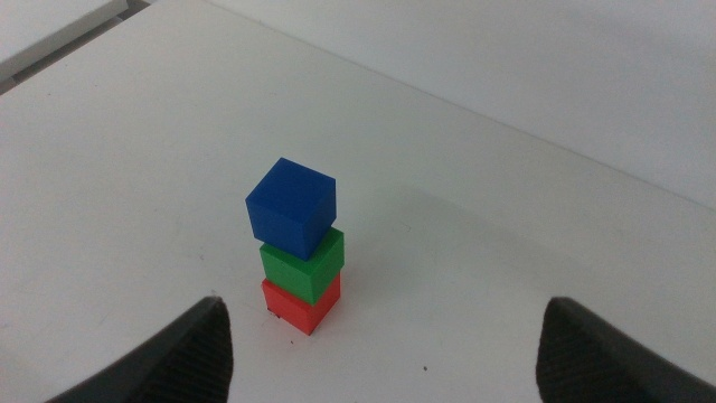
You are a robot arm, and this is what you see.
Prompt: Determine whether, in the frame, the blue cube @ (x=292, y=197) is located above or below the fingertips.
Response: above

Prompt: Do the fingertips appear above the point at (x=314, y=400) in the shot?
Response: yes

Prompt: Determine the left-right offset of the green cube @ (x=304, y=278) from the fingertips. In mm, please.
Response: 47 left

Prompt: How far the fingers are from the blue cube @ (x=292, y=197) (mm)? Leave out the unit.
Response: 260

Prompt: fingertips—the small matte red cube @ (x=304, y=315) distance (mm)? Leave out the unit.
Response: 325

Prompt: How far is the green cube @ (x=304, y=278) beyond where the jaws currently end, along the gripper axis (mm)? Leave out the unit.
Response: 249

